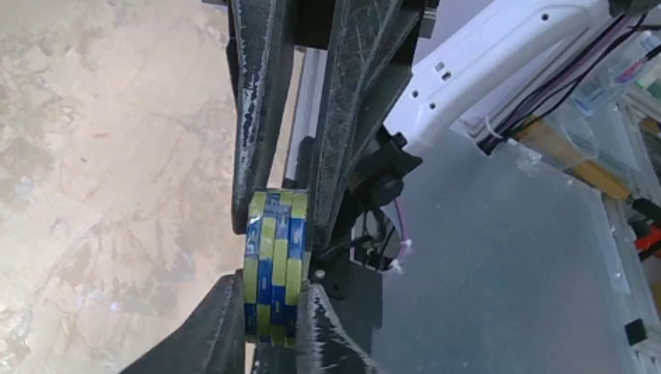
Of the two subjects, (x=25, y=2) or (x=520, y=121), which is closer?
(x=25, y=2)

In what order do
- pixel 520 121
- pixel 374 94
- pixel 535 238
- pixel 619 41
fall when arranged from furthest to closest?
pixel 520 121 → pixel 535 238 → pixel 619 41 → pixel 374 94

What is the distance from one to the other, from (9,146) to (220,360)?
1.598ft

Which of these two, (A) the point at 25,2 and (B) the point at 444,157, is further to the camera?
(B) the point at 444,157

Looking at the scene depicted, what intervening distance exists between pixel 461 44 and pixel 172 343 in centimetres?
45.1

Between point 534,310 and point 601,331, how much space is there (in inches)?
4.61

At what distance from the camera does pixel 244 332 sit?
0.412ft

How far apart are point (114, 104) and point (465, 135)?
51.1cm

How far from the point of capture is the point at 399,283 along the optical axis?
64.2 cm

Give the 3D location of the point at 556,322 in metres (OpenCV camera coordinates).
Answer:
(0.274, 0.166, 0.741)

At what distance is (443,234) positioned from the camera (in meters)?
0.728

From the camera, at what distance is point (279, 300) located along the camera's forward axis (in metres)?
0.135

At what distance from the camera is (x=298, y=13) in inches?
6.24

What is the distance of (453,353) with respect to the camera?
2.035 feet

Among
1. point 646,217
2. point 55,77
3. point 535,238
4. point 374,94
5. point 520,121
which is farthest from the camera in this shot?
point 646,217

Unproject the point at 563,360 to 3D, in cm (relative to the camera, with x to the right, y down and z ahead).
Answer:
(27.1, 20.3, 70.9)

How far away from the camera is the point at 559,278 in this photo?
2.638 ft

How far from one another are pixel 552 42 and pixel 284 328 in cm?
42.4

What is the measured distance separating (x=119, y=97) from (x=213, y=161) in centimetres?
11.4

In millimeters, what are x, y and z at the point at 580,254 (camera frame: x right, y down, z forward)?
(353, 96, 865)

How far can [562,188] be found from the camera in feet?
3.119

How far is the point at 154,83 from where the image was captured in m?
0.637

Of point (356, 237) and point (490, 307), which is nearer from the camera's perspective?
point (356, 237)
